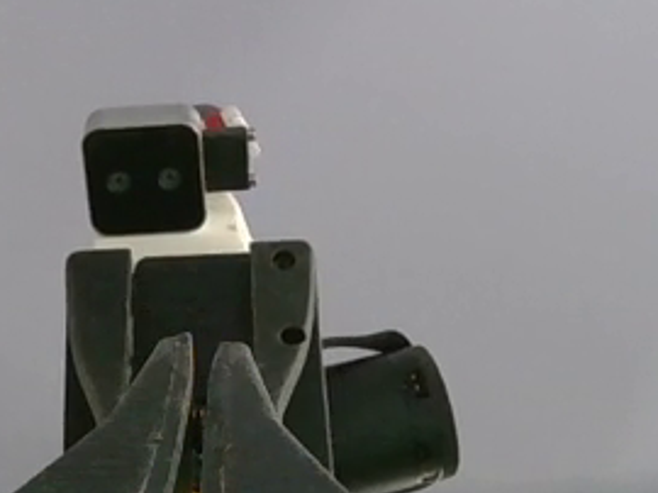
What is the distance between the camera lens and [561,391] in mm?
865

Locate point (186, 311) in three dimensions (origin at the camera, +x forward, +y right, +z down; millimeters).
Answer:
(308, -47, 21)

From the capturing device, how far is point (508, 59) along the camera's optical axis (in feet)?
2.64

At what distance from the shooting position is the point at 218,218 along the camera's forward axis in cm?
34.6

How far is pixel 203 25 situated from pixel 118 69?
7.8cm

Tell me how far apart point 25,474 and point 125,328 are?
60.8 cm

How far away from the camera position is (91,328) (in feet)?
0.94

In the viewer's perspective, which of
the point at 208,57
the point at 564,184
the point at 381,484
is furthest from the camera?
the point at 564,184

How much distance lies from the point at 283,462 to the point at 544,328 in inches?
30.79

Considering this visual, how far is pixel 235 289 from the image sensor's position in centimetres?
31.1

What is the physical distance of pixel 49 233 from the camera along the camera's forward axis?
783mm

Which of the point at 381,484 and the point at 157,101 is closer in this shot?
the point at 381,484

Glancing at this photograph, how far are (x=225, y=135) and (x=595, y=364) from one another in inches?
24.17

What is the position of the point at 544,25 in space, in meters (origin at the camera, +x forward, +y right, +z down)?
(0.804, 0.177, -0.182)

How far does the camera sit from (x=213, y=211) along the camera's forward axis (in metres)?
0.35

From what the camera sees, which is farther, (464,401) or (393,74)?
(464,401)

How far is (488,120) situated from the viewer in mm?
812

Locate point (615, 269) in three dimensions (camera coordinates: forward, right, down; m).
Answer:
(0.850, 0.247, 0.020)

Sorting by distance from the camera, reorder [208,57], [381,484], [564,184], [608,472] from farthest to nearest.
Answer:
[608,472] > [564,184] > [208,57] > [381,484]

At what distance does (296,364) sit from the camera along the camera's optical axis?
10.97 inches

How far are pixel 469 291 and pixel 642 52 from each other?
246mm

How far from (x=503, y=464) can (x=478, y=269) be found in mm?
182

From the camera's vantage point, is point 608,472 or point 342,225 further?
point 608,472
